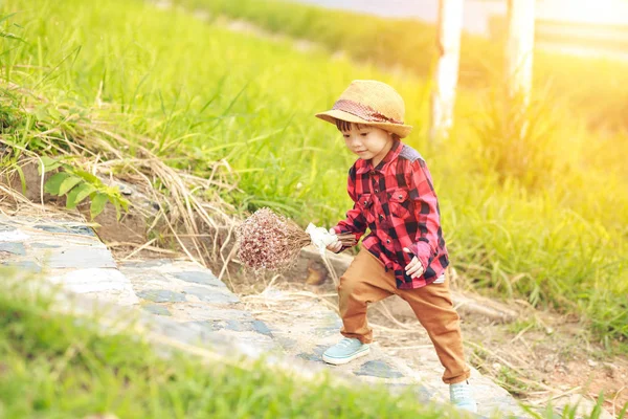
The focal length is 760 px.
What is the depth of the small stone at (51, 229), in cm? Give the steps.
Opposite edges: (34, 228), (68, 230)
Physical size ≈ 12.4 cm
Size in pixels = √((68 − 34)² + (230 − 228)²) = 34 px
Distance = focal length × physical size / size in pixels = 760 × 12.4 / 34 = 277.2 cm
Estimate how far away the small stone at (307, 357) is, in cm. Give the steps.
Opposite edges: (295, 356), (322, 358)
Physical size ≈ 9.2 cm
Size in pixels = √((322 − 295)² + (358 − 356)²) = 27 px
Distance = focal length × physical size / size in pixels = 760 × 9.2 / 27 = 259.0 cm
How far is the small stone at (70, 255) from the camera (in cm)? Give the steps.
Opposite edges: (36, 257), (112, 256)
Physical size ≈ 24.9 cm
Size in pixels = √((112 − 36)² + (257 − 256)²) = 76 px
Distance = focal length × physical size / size in pixels = 760 × 24.9 / 76 = 249.0 cm
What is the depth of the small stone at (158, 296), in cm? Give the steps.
Opposite edges: (137, 295), (185, 296)
Physical size ≈ 16.9 cm
Size in pixels = √((185 − 137)² + (296 − 295)²) = 48 px
Distance = focal length × physical size / size in pixels = 760 × 16.9 / 48 = 267.6 cm
